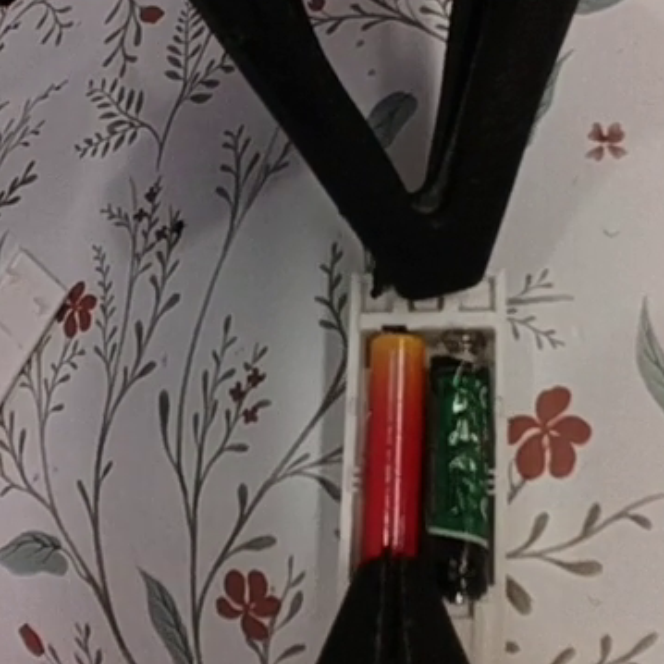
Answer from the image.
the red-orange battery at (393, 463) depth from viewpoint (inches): 4.1
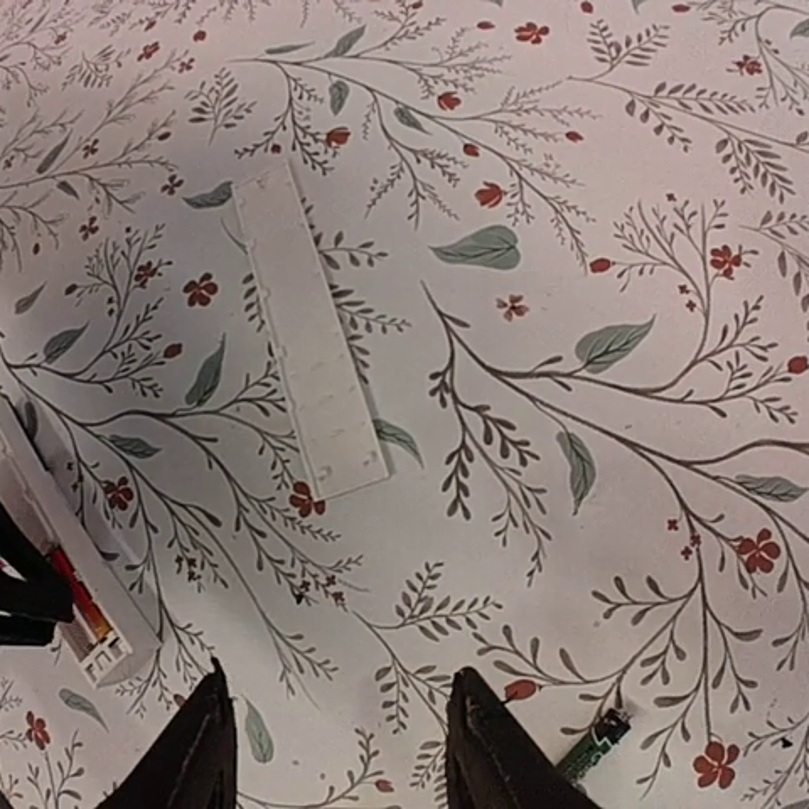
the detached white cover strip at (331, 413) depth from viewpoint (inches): 8.3
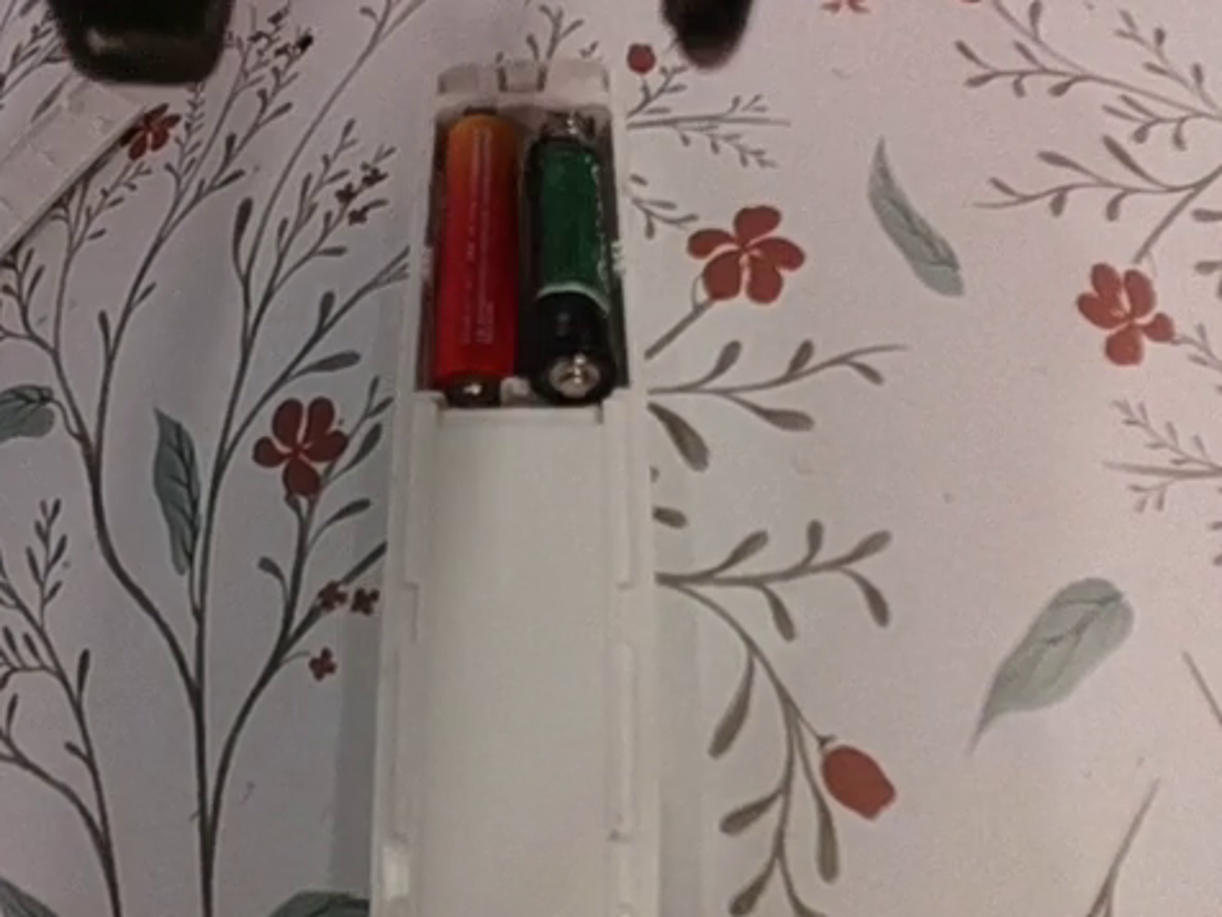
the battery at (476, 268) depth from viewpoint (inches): 4.2
